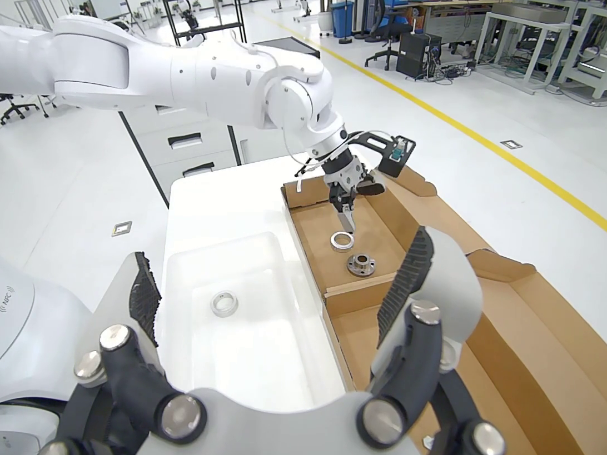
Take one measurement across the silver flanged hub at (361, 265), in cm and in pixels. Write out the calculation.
True size ~ 5.6 cm
Endpoints: (347, 265), (375, 265)
Size in the image = 375 - 347 = 28 px
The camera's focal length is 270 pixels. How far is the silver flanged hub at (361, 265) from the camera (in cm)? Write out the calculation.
Depth = focal length * true size / size in the image = 270 * 5.6 / 28 = 54.0 cm
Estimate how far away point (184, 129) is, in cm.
102.4
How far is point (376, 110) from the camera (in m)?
2.605
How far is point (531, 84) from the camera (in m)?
2.699
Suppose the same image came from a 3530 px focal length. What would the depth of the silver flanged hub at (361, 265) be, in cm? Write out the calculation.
Depth = focal length * true size / size in the image = 3530 * 5.6 / 28 = 706.0 cm
